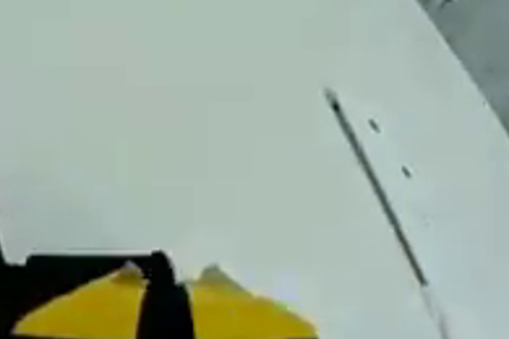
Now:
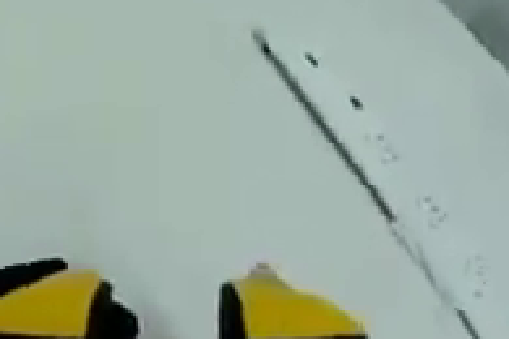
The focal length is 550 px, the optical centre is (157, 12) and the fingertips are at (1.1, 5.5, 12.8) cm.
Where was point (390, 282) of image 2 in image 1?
[409, 337]
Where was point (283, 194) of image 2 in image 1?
[340, 241]
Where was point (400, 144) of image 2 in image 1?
[436, 216]
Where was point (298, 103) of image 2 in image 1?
[358, 162]
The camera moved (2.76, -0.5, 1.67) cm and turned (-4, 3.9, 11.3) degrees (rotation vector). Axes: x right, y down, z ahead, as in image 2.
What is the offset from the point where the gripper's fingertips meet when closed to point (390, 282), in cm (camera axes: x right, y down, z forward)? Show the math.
Match in image 1: (409, 337)
Lens distortion: too large to triangulate
Depth by eye: about 18.3 cm
Right of the camera: about 9.1 cm
Down from the camera: about 10.6 cm
From the fingertips = (right, down, depth) - fingertips = (9.1, 10.6, 18.3) - (1.1, 5.5, 12.8) = (8.0, 5.1, 5.5) cm
Between the fingers? no
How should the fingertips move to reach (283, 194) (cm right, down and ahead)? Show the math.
Match in image 1: (340, 241)
Lens distortion: too large to triangulate
Depth by eye: about 19.4 cm
Right of the camera: about 4.7 cm
Down from the camera: about 6.8 cm
From the fingertips = (right, down, depth) - fingertips = (4.7, 6.8, 19.4) - (1.1, 5.5, 12.8) = (3.6, 1.3, 6.6) cm
Between the fingers? no
